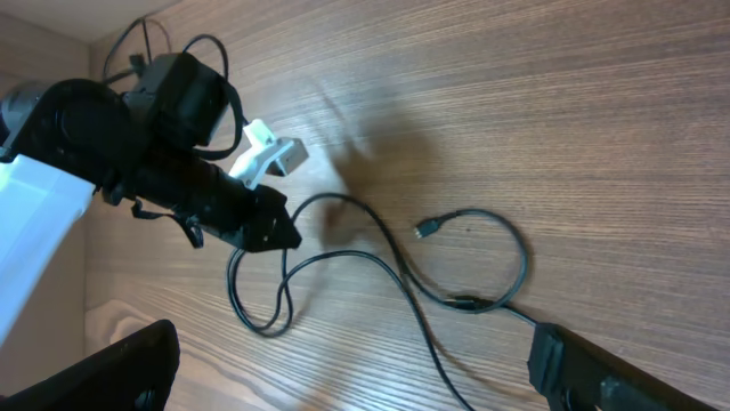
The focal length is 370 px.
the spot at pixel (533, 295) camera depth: 35 centimeters
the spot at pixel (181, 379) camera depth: 63 centimeters
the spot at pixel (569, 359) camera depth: 8 centimeters
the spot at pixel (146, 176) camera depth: 29 centimeters
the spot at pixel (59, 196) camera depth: 24 centimeters
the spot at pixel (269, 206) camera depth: 37 centimeters
